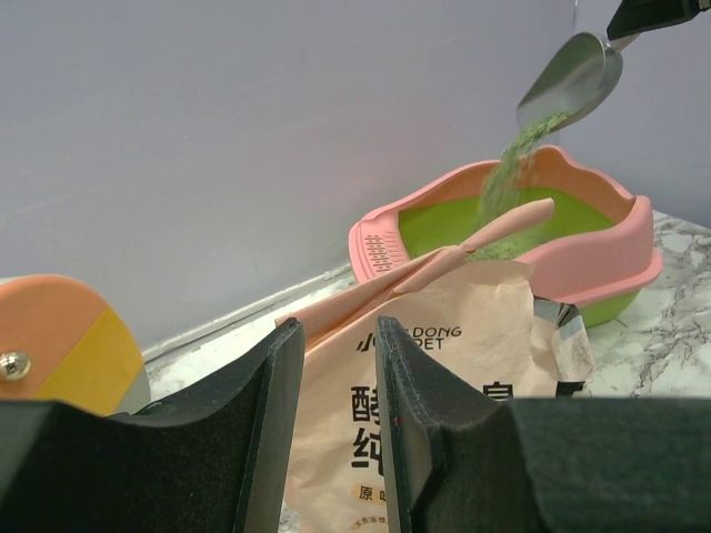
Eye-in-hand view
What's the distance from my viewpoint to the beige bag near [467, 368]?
26.2 centimeters

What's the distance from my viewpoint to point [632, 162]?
79.0 centimeters

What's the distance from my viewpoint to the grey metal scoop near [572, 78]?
46.4 centimeters

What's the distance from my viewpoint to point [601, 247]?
46.2 centimeters

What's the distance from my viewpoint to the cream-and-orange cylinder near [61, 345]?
35.0 centimeters

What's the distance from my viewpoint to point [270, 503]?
9.1 centimeters

